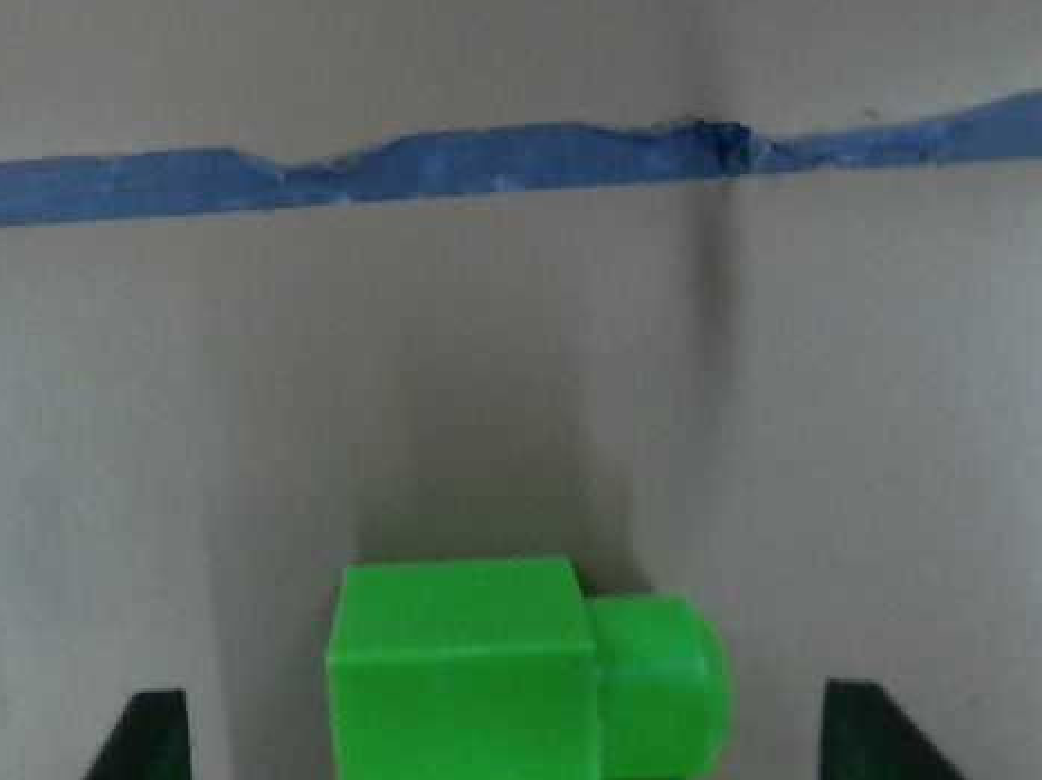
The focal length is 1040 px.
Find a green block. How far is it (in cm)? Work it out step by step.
Pixel: (495, 693)
Edge pixels: (332, 715), (727, 715)
Apparent size = 727 − 332 = 395 px
Real size ≈ 5.8 cm
Distance from the camera = focal length × real size / apparent size = 1040 × 5.8 / 395 = 15.3 cm
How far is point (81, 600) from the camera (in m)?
0.177
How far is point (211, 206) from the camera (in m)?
0.164
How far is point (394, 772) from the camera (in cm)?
14.7
